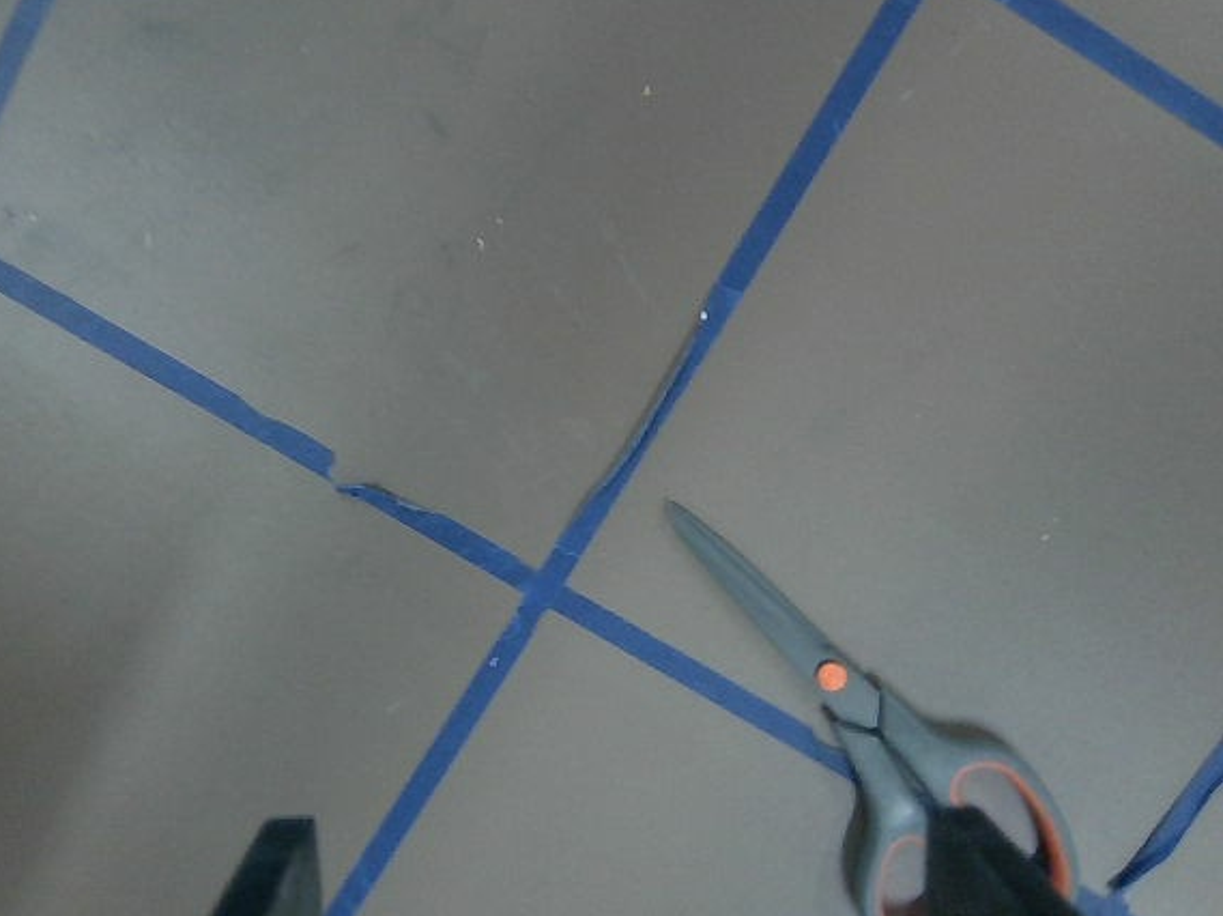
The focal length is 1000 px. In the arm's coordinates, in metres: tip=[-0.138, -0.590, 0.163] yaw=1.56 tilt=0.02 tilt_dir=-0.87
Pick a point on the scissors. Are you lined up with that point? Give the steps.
Scissors: pixel (916, 764)
Where the gripper would land: (588, 579)
Gap right in the image ≈ 0.110 m
Gap up in the image ≈ -0.064 m
Image right, in the arm's axes = (cos(yaw), sin(yaw)) = (cos(1.56), sin(1.56)) = (0.011, 1.000)
Image up, in the arm's axes = (-sin(yaw), cos(yaw)) = (-1.000, 0.011)
Move = gap right · image right + gap up · image up = 0.110 · (0.011, 1.000) + (-0.064) · (-1.000, 0.011) = (0.065, 0.109) m
Goal = tip + move = (-0.138, -0.590) + (0.065, 0.109) = (-0.073, -0.481) m
Length of the move = √(0.065² + 0.109²) = 0.127 m
Lined up (within 0.02 m)? 0.127 ≥ 0.02, so no
